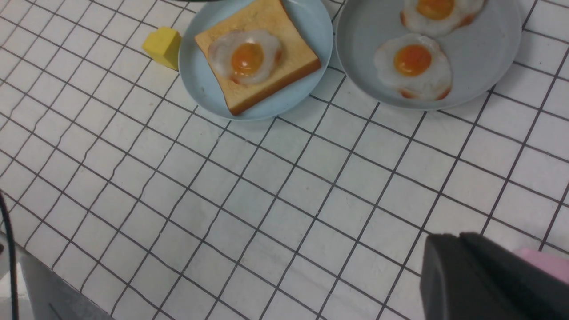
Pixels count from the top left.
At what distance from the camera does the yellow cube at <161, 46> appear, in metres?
approximately 0.483 metres
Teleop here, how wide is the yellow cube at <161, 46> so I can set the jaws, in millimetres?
approximately 41 millimetres
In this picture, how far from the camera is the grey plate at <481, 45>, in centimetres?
approximately 42.7 centimetres
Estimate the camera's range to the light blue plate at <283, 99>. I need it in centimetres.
approximately 46.2 centimetres
